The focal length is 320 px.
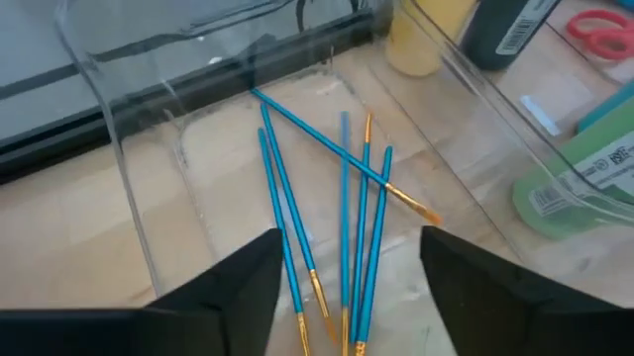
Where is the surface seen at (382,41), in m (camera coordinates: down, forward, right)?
(-0.119, 0.271, 0.054)

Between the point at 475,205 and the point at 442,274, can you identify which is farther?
the point at 475,205

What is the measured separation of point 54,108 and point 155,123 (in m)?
0.077

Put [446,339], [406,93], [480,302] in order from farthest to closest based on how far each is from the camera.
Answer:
1. [406,93]
2. [446,339]
3. [480,302]

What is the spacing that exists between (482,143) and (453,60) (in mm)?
96

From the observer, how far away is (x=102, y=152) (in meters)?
0.239

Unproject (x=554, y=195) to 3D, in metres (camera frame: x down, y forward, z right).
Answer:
(0.008, 0.183, 0.135)

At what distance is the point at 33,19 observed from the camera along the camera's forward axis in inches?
11.46

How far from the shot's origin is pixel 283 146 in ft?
0.796

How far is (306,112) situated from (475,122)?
135 mm

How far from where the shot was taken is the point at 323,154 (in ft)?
0.789

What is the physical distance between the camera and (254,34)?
0.232 m

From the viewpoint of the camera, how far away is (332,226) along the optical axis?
218mm

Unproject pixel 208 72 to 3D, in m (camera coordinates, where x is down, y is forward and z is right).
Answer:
(-0.081, 0.237, -0.082)

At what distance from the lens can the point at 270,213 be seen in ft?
0.728

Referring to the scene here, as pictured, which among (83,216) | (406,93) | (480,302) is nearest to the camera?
(480,302)

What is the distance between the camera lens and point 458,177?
235 millimetres

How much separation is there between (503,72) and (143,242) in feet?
1.033

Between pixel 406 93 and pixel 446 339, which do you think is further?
pixel 406 93

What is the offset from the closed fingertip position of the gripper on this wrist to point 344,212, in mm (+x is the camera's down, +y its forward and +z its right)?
(2, 111, 7)

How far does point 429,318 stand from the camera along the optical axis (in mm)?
195

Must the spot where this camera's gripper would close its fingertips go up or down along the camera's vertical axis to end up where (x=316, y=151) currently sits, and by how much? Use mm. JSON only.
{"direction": "up", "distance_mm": 41}

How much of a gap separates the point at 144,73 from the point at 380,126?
0.574 feet

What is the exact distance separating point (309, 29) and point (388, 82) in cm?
7.8

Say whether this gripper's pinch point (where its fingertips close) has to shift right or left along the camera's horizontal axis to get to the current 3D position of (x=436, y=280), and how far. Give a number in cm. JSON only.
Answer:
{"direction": "right", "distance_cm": 2.4}

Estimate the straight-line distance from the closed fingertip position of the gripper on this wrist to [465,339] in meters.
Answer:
0.045
